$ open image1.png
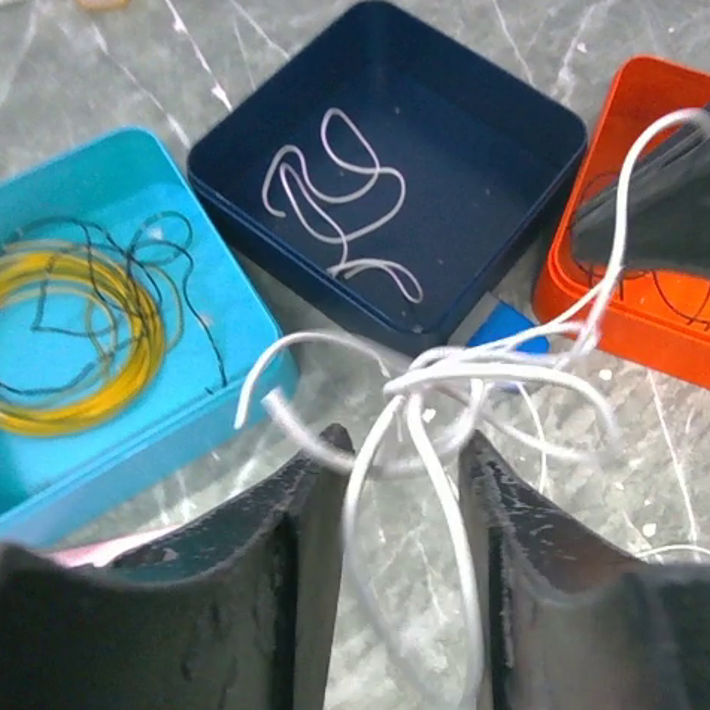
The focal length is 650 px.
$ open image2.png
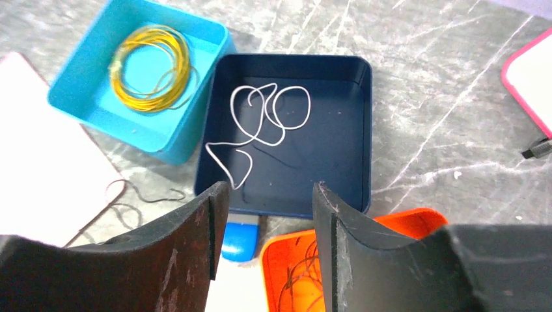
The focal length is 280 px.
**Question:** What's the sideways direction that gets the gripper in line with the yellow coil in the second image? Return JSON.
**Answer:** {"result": "left"}

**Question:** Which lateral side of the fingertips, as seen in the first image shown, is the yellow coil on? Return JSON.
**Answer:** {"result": "left"}

